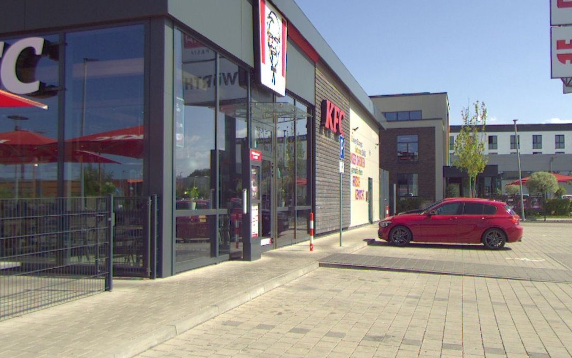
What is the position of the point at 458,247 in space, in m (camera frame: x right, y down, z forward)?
(4.92, 1.87, 14.89)

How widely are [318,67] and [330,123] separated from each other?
6.18 feet

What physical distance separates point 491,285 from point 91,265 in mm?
6581

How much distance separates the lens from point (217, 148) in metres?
11.1

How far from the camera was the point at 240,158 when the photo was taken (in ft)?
35.6

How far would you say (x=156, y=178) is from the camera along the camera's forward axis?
8.54m

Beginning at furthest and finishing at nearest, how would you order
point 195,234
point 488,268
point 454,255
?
point 195,234, point 454,255, point 488,268

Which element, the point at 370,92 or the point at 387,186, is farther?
the point at 370,92

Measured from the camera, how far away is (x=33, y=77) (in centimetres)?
904

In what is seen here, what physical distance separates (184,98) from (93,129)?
111 ft

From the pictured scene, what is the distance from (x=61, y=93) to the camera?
920 centimetres

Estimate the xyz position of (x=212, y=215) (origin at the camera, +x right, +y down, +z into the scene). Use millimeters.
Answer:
(-1432, 687, 10287)

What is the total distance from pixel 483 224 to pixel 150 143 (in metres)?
10.5

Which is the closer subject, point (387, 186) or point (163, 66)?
point (163, 66)

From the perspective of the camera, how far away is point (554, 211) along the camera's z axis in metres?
36.5

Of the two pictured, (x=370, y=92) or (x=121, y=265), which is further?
(x=370, y=92)

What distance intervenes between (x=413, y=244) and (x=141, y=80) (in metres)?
9.54

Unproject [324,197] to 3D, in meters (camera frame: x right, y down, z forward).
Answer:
(1.34, 0.61, 18.13)

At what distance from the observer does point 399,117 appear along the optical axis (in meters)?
40.6

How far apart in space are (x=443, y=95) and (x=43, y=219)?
33.9m

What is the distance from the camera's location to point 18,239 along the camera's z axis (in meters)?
15.3

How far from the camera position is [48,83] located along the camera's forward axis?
9.12m

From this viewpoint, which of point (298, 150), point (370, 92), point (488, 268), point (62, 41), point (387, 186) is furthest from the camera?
point (370, 92)
